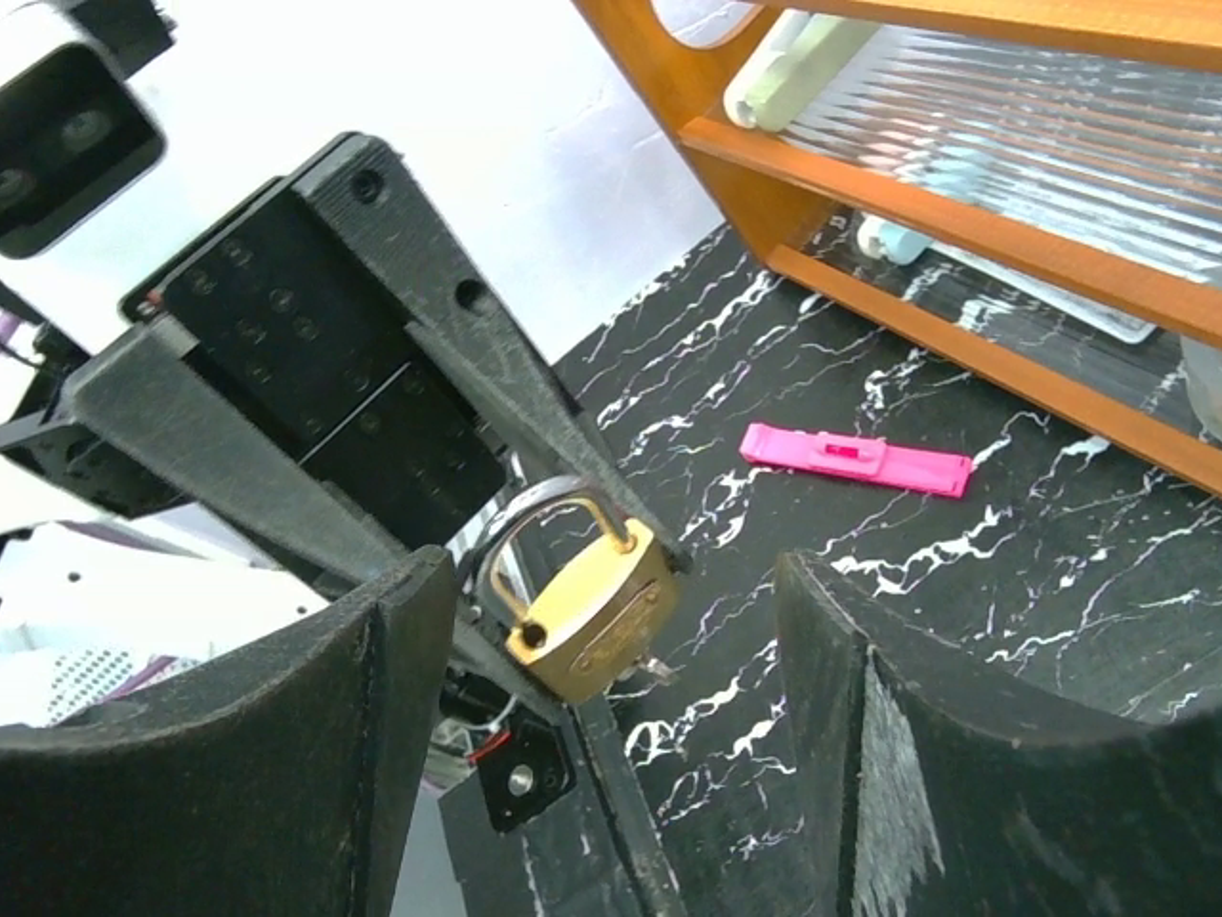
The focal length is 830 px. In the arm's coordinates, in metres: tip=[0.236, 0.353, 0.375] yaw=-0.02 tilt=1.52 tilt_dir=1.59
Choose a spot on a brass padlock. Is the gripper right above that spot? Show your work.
Brass padlock: pixel (589, 625)
Spot straight below the gripper: (1025, 873)
Error right in the picture ≈ -0.015 m
Error up in the picture ≈ -0.001 m
Picture right, in the arm's axes = (cos(yaw), sin(yaw)) = (cos(-0.02), sin(-0.02)) = (1.000, -0.020)
Picture up, in the arm's axes = (-sin(yaw), cos(yaw)) = (0.020, 1.000)
Move = error right × picture right + error up × picture up = -0.015 × (1.000, -0.020) + (-0.001) × (0.020, 1.000) = (-0.015, -0.001) m
Target = tip + move = (0.236, 0.353) + (-0.015, -0.001) = (0.221, 0.352) m
Distance to move = √((-0.015)² + (-0.001)²) = 0.015 m
Lined up (within 0.02 m)? 0.015 < 0.02, so yes
